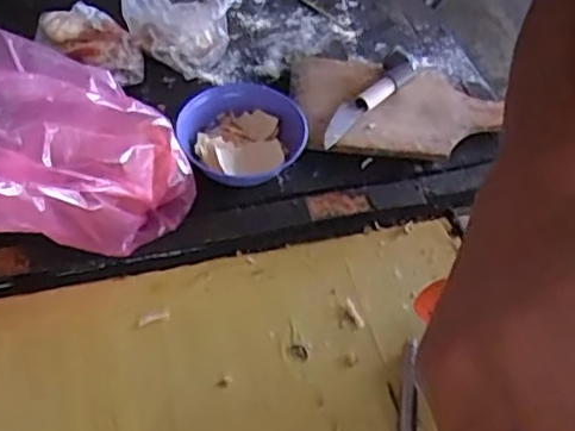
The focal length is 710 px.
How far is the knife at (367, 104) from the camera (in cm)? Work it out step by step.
Edges: (323, 142), (410, 59)
True size across the view ≈ 15.0 cm
Apparent size = √((410 - 323)² + (142 - 59)²) = 120 px
Depth = focal length × true size / apparent size = 710 × 15.0 / 120 = 88.8 cm
